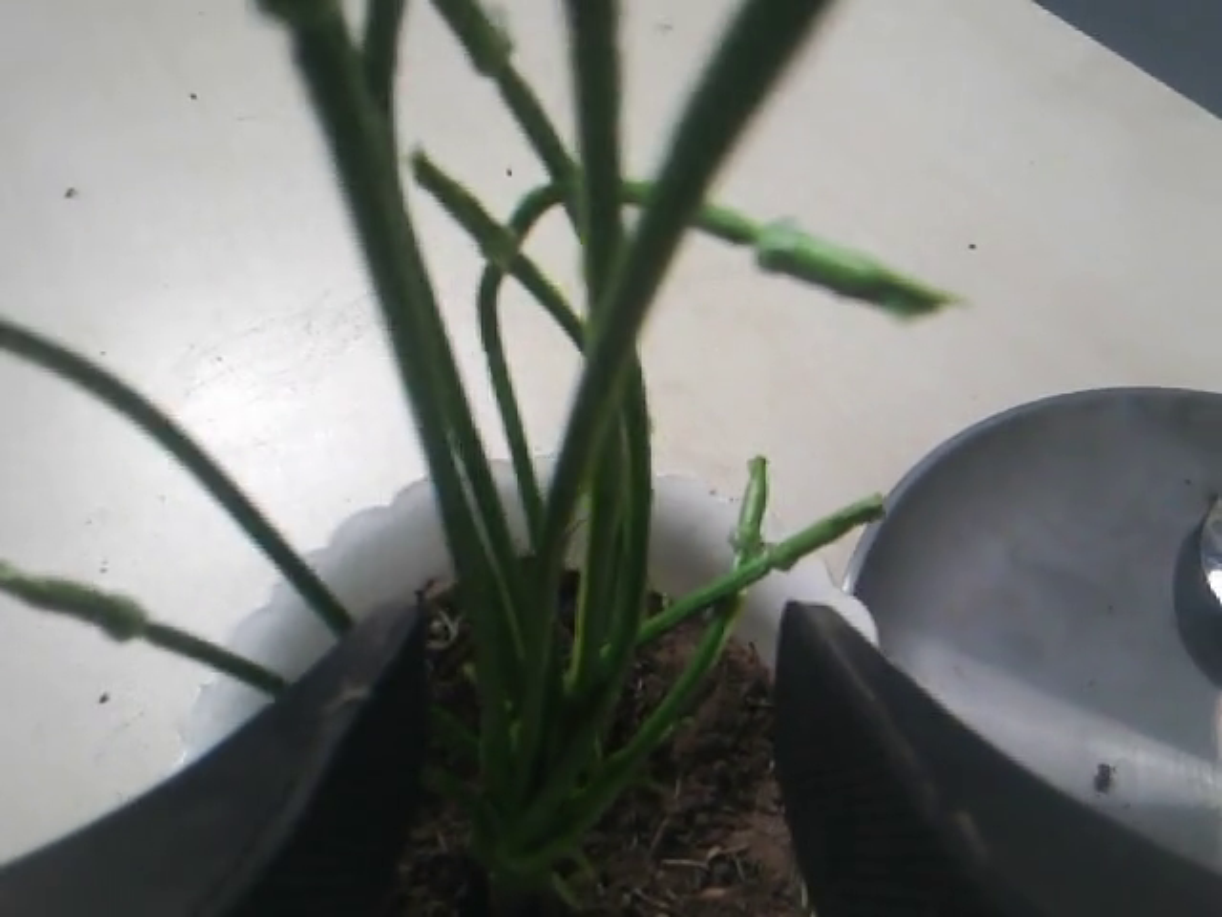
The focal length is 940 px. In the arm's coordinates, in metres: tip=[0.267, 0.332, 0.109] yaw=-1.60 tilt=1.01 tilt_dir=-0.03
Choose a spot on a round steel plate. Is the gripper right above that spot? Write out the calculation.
Round steel plate: at (1051, 554)
Spot straight below the gripper: (590, 831)
Gap right in the image ≈ 0.137 m
Gap up in the image ≈ 0.092 m
Image right, in the arm's axes = (cos(yaw), sin(yaw)) = (cos(-1.60), sin(-1.60)) = (-0.029, -1.000)
Image up, in the arm's axes = (-sin(yaw), cos(yaw)) = (1.000, -0.029)
Move = gap right × image right + gap up × image up = 0.137 × (-0.029, -1.000) + 0.092 × (1.000, -0.029) = (0.088, -0.140) m
New position = tip + move = (0.267, 0.332) + (0.088, -0.140) = (0.355, 0.192) m
Distance to move = √(0.088² + (-0.140)²) = 0.165 m
Lined up (within 0.02 m)? 0.165 ≥ 0.02, so no
